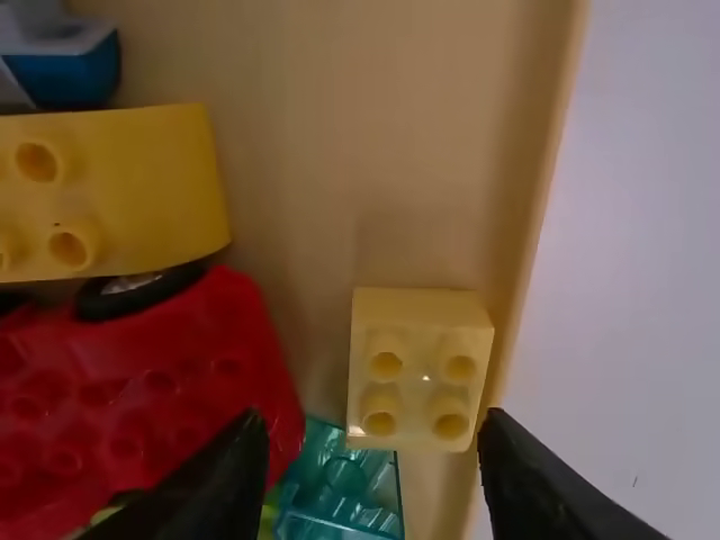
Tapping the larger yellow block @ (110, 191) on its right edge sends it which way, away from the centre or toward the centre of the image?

Away from the centre.

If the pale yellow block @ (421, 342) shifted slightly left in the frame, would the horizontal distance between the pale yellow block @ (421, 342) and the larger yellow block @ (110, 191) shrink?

Yes.

